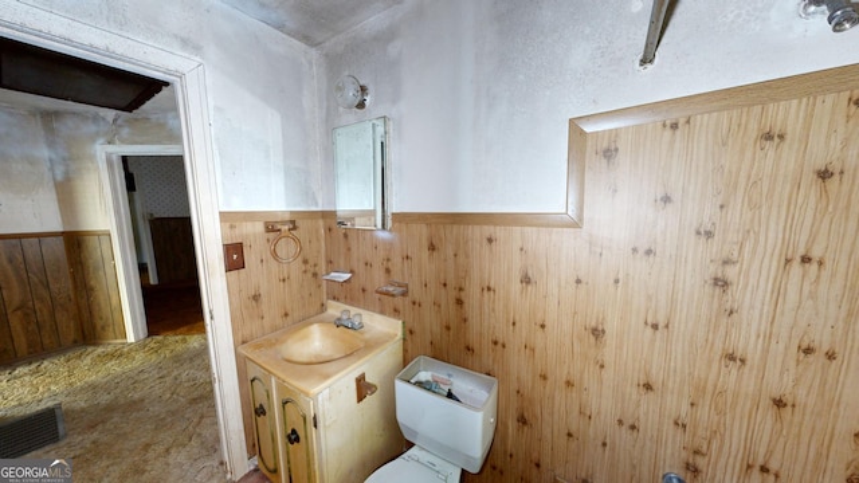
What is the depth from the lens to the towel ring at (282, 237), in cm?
166.8
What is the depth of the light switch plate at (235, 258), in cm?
144.6
